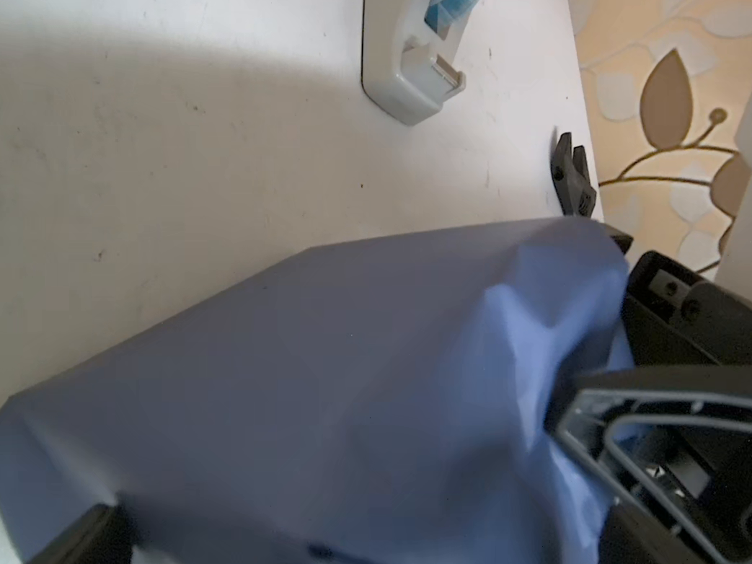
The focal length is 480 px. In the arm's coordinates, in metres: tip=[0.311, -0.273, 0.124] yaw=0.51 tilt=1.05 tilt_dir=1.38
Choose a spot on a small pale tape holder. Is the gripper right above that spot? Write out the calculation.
Small pale tape holder: pixel (414, 13)
Going straight down, the gripper lands at: (124, 474)
Gap right in the picture ≈ 0.113 m
Gap up in the picture ≈ 0.218 m
Picture right, in the arm's axes = (cos(yaw), sin(yaw)) = (cos(0.51), sin(0.51)) = (0.873, 0.488)
Picture up, in the arm's axes = (-sin(yaw), cos(yaw)) = (-0.488, 0.873)
Move = gap right × picture right + gap up × picture up = 0.113 × (0.873, 0.488) + 0.218 × (-0.488, 0.873) = (-0.008, 0.245) m
Goal = tip + move = (0.311, -0.273) + (-0.008, 0.245) = (0.303, -0.028) m
Length of the move = √((-0.008)² + 0.245²) = 0.245 m
Lined up (within 0.02 m)? 0.245 ≥ 0.02, so no
